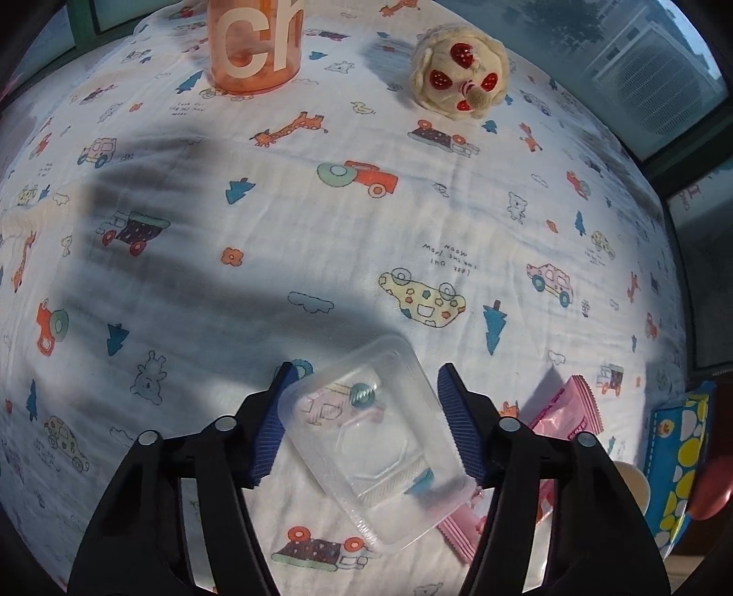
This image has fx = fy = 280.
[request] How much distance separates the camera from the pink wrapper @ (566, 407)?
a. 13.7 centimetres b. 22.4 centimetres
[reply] a
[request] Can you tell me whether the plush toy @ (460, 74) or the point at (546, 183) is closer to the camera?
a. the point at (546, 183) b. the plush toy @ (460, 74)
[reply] b
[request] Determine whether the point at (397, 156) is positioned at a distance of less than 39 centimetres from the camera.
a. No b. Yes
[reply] b
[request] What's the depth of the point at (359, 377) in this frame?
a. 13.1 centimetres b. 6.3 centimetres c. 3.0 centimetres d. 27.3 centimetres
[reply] a
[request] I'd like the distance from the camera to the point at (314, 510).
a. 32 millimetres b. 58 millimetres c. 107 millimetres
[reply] c
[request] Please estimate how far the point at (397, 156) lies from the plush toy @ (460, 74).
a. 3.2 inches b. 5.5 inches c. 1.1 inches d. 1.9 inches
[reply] a
